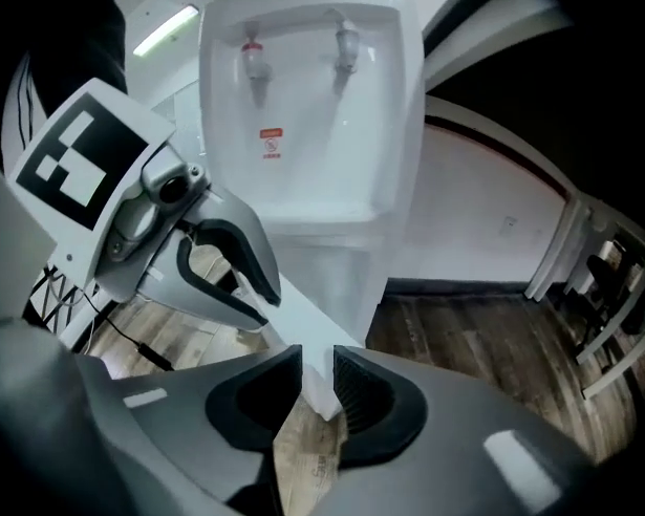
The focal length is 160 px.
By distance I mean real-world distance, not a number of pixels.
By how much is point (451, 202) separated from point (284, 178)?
1.727 feet

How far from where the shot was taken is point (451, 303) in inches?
23.78

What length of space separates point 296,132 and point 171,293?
0.759 ft

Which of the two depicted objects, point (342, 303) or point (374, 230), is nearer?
point (374, 230)

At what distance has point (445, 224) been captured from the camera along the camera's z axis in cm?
46.9

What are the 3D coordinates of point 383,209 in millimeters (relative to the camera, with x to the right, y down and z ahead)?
(84, -67, 207)

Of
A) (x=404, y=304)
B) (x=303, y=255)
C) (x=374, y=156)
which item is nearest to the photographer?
(x=374, y=156)

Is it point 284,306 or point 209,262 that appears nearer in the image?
point 284,306

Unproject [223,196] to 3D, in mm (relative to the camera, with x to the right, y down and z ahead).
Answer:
(-74, -47, 104)

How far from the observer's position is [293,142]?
7.59 inches

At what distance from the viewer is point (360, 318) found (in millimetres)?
388

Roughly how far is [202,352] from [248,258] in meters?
0.613

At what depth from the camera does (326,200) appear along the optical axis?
23.2cm

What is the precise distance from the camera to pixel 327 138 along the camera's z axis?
188mm

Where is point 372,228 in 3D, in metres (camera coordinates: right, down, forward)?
(0.069, -0.041, 0.212)

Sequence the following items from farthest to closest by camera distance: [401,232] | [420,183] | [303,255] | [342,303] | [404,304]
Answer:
[404,304] → [420,183] → [342,303] → [303,255] → [401,232]

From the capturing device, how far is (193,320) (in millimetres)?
551

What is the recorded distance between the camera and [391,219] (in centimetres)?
21.1

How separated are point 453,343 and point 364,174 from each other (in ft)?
2.142

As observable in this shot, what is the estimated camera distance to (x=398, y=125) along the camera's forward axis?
6.08 inches

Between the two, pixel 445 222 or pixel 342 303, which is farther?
pixel 445 222

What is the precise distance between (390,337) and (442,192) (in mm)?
517

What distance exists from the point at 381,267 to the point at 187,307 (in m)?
0.302
